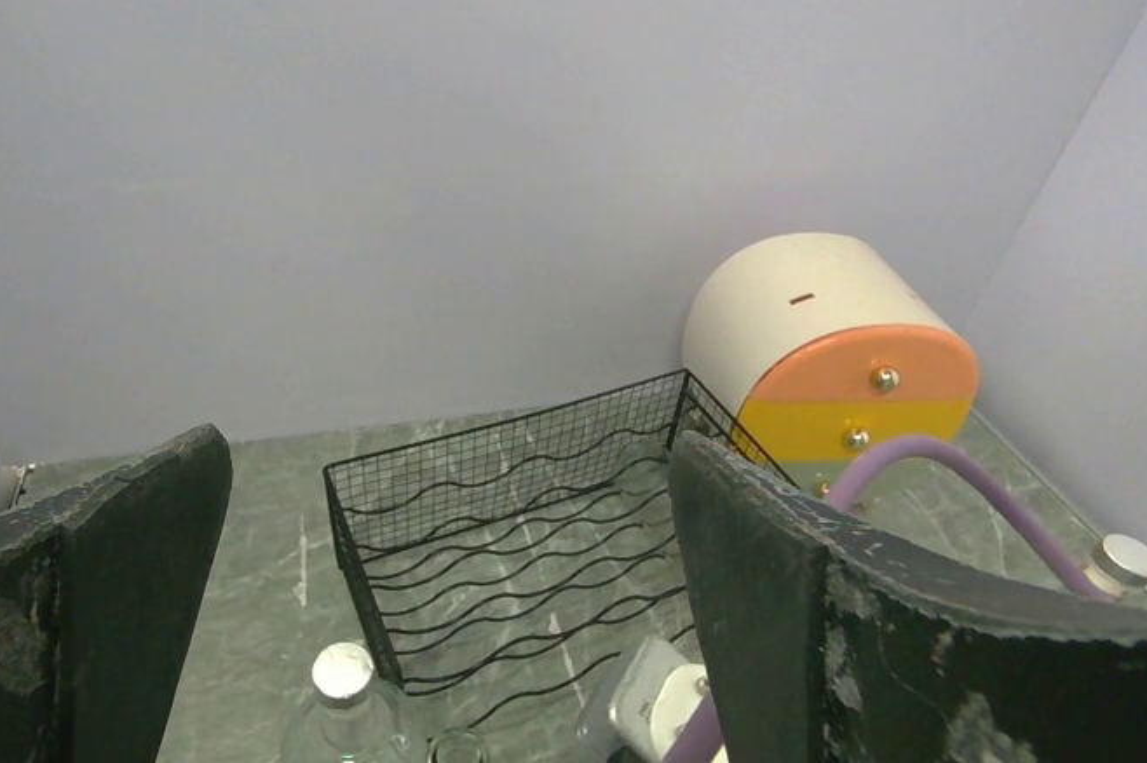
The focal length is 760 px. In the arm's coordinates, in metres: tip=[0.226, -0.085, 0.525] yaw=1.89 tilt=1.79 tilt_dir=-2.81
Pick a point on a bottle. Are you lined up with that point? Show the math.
Bottle: at (349, 727)
Going straight down, the gripper lands: below the image
Error right in the image ≈ -0.049 m
Error up in the image ≈ 0.093 m
Image right, in the arm's axes = (cos(yaw), sin(yaw)) = (cos(1.89), sin(1.89)) = (-0.314, 0.949)
Image up, in the arm's axes = (-sin(yaw), cos(yaw)) = (-0.949, -0.314)
Move = error right · image right + error up · image up = -0.049 · (-0.314, 0.949) + 0.093 · (-0.949, -0.314) = (-0.073, -0.076) m
Goal = tip + move = (0.226, -0.085) + (-0.073, -0.076) = (0.153, -0.161) m
Distance to move = √((-0.073)² + (-0.076)²) = 0.105 m
Lined up (within 0.02 m)? 0.105 ≥ 0.02, so no
